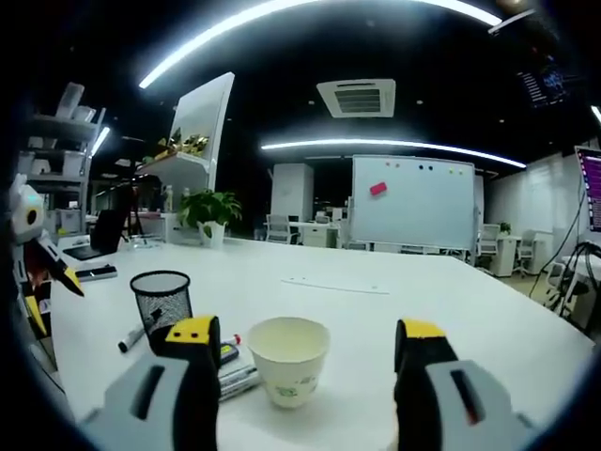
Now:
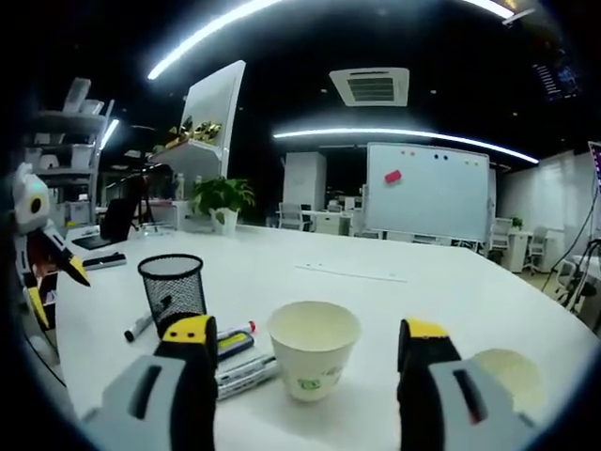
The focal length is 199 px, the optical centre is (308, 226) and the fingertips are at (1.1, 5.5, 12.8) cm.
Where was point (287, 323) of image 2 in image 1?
[265, 338]
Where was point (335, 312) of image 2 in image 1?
[308, 327]
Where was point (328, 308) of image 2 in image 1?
[301, 324]
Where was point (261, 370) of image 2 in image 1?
[245, 379]
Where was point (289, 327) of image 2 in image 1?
[266, 341]
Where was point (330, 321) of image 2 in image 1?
[302, 336]
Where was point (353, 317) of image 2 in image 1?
[325, 331]
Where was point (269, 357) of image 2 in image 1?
[252, 367]
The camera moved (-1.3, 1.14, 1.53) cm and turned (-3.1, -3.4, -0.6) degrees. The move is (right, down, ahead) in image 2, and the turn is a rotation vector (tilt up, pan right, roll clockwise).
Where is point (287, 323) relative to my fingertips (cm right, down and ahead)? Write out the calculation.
Match in image 1: (265, 338)
Lens distortion: too large to triangulate
Depth: about 14.6 cm
Right of the camera: about -1.7 cm
Down from the camera: about 7.9 cm
From the fingertips = (right, down, depth) - fingertips = (-1.7, 7.9, 14.6) - (1.1, 5.5, 12.8) = (-2.8, 2.4, 1.8) cm
Between the fingers? no
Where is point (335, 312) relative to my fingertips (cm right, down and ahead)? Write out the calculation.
Match in image 1: (308, 327)
Lens distortion: too large to triangulate
Depth: about 16.4 cm
Right of the camera: about 2.3 cm
Down from the camera: about 7.7 cm
From the fingertips = (right, down, depth) - fingertips = (2.3, 7.7, 16.4) - (1.1, 5.5, 12.8) = (1.2, 2.2, 3.6) cm
Between the fingers? no
